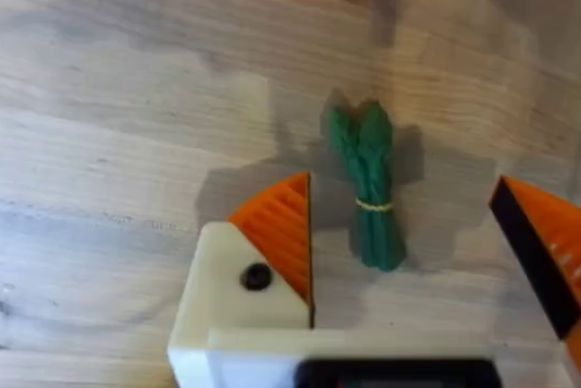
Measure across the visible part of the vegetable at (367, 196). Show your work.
Actual size: about 9.6 cm
Edge pixels: (357, 107), (375, 268)
Size in pixels = sqrt((375 - 357)^2 + (268 - 107)^2) = 162 px
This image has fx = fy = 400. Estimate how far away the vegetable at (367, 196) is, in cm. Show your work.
Depth = focal length * actual size / size in pixels = 400 * 9.6 / 162 = 23.7 cm
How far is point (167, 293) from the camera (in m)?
0.23
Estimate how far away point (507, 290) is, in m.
0.29
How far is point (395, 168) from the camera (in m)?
0.25
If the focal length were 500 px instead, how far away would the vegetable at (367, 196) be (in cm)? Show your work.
Depth = focal length * actual size / size in pixels = 500 * 9.6 / 162 = 29.6 cm
